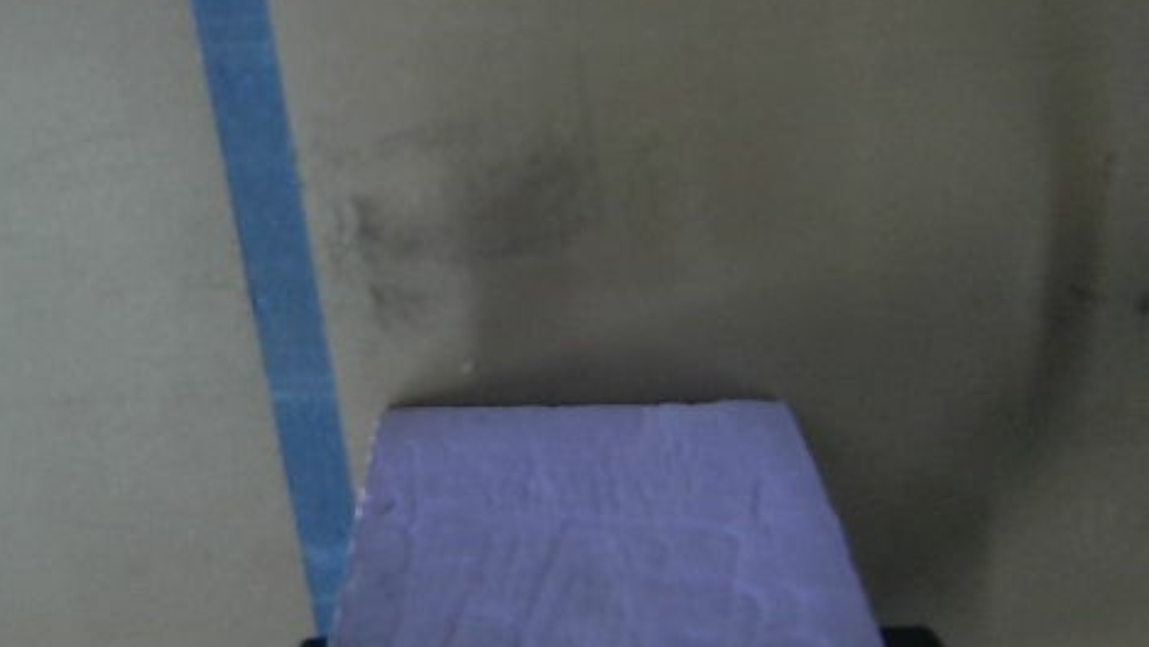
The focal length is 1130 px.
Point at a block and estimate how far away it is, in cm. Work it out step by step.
Location: (601, 616)
Opposite edges: (334, 624), (875, 624)
Span in pixels = 875 - 334 = 541 px
Real span ≈ 5.8 cm
Distance from the camera = focal length * real span / span in pixels = 1130 * 5.8 / 541 = 12.1 cm
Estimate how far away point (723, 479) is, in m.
0.14
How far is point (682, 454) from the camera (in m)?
0.15
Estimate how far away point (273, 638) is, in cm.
18.9
